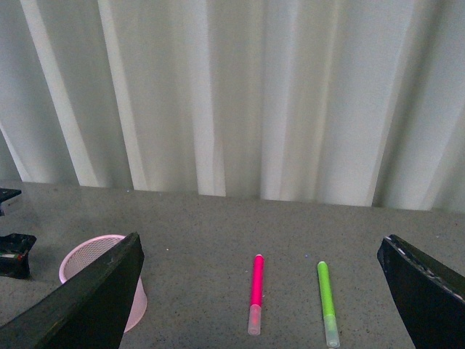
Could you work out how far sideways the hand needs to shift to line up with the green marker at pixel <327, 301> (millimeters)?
122 mm to the right
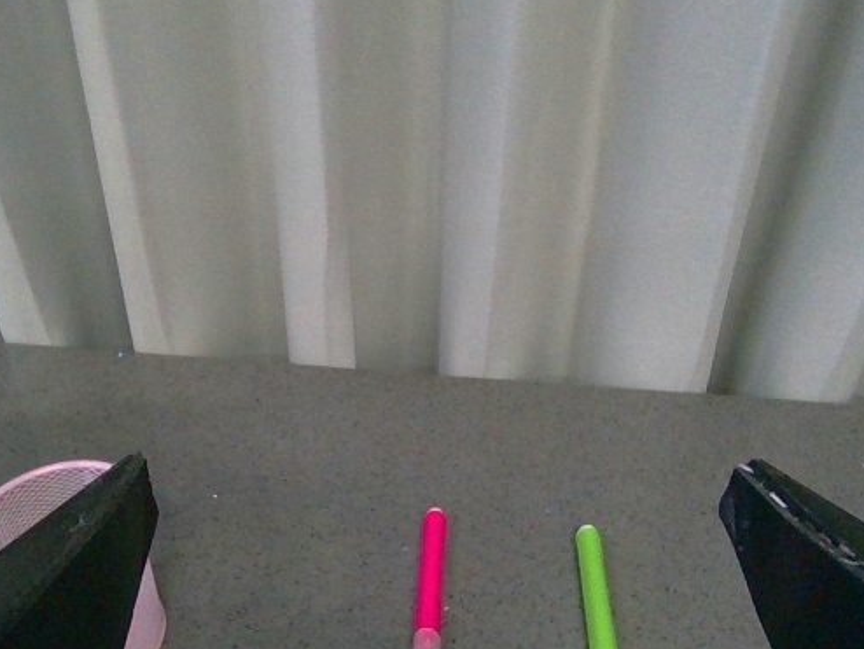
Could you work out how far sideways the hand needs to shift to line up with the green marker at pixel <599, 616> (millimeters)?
122 mm to the right
